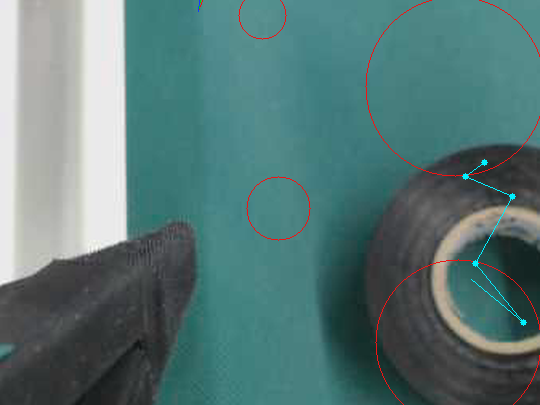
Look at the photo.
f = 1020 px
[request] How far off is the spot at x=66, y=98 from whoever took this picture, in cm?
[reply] 29.4
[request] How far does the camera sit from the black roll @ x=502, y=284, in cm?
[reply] 26.7
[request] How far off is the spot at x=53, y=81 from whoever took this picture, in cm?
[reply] 29.6
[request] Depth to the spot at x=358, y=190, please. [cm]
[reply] 27.9
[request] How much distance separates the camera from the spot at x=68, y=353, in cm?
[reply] 11.4
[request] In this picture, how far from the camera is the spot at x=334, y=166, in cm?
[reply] 28.1
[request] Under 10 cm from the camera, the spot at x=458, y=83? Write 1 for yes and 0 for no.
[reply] 0
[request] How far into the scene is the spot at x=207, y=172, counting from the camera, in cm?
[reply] 28.4
